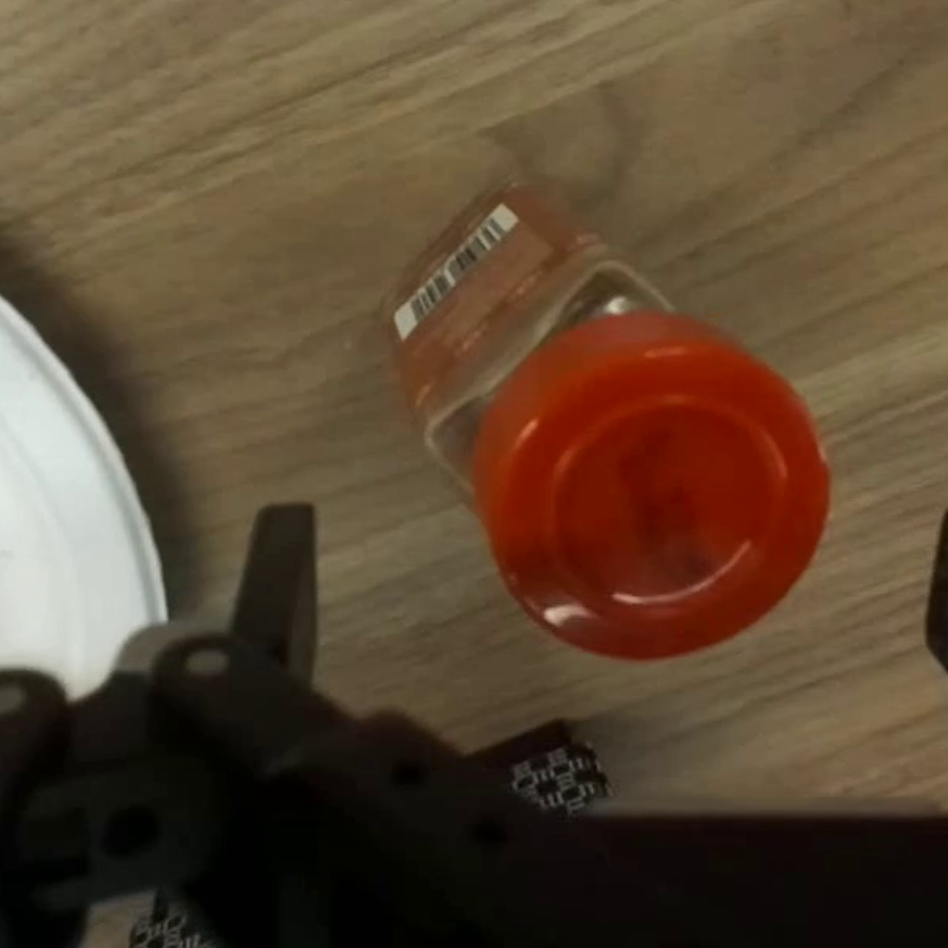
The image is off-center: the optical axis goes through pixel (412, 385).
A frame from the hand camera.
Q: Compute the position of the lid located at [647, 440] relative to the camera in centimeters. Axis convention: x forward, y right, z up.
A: (14.1, 2.9, -0.7)
